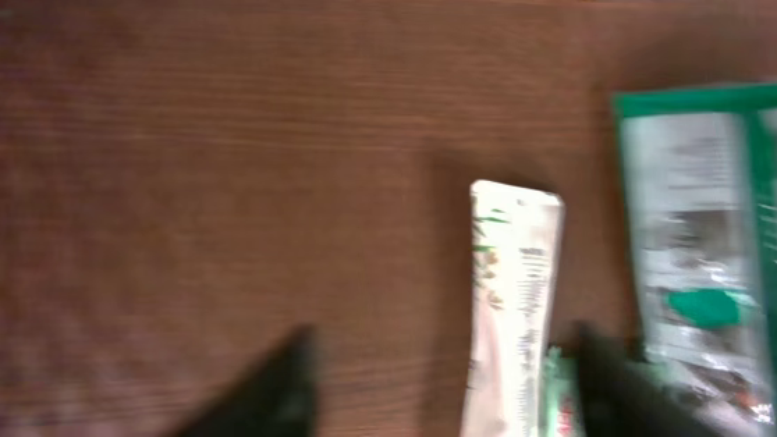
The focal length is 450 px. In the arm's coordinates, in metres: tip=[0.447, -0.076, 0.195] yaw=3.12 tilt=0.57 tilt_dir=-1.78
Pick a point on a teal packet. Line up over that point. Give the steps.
Teal packet: at (747, 156)
Going straight down, the gripper lands at: (408, 270)
Offset right in the image ≈ 0.199 m
Offset up in the image ≈ 0.071 m
Image right, in the arm's axes = (cos(yaw), sin(yaw)) = (cos(3.12), sin(3.12)) = (-1.000, 0.022)
Image up, in the arm's axes = (-sin(yaw), cos(yaw)) = (-0.022, -1.000)
Move = offset right × image right + offset up × image up = 0.199 × (-1.000, 0.022) + 0.071 × (-0.022, -1.000) = (-0.201, -0.067) m
Goal = tip + move = (0.447, -0.076) + (-0.201, -0.067) = (0.246, -0.143) m
Length of the move = √((-0.201)² + (-0.067)²) = 0.212 m
Lined up already (within 0.02 m)? 0.212 ≥ 0.02, so no
